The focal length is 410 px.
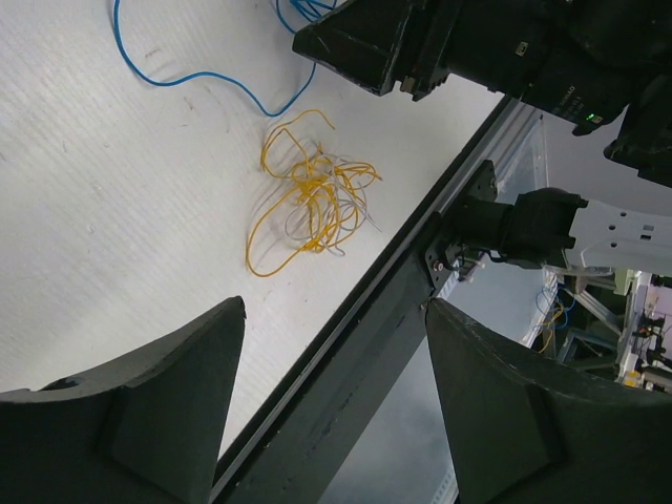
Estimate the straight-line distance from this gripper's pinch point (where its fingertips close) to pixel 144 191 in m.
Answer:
0.17

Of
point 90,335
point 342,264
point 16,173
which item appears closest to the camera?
point 16,173

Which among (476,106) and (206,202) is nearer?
(206,202)

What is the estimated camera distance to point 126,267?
254 mm

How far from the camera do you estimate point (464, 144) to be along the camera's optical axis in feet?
1.76

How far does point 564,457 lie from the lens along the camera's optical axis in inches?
2.37

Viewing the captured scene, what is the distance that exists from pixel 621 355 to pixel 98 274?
3.69 meters

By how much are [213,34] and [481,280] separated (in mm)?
544

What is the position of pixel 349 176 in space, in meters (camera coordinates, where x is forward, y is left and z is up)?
(0.386, -0.009, 0.076)

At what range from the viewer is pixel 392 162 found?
16.98 inches

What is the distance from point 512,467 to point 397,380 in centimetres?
46.8

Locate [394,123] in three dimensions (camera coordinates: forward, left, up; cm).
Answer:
(42.0, -5.6, 13.8)

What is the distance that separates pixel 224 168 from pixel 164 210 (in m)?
0.05

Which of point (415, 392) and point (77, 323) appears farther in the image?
point (415, 392)

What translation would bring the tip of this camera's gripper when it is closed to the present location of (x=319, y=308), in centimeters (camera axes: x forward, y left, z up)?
(24.7, 1.7, -3.1)

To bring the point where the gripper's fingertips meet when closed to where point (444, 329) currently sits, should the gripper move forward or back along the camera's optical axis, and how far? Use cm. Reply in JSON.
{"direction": "back", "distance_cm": 2.3}

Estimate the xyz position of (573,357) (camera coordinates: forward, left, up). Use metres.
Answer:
(3.944, -2.268, -0.956)

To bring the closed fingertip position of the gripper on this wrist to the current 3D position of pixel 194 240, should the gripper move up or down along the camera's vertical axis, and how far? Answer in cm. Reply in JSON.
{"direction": "up", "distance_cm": 2.9}

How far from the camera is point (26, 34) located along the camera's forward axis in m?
0.20

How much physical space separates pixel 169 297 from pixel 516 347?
0.24m

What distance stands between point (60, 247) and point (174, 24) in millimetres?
146

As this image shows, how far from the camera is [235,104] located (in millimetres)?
285

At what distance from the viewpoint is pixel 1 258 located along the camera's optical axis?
207mm

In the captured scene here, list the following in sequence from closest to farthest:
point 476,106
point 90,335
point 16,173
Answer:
point 16,173 → point 90,335 → point 476,106

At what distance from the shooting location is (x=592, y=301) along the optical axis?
124.70 inches

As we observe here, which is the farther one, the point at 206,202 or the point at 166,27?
the point at 206,202

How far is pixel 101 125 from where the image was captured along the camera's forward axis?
0.746 ft
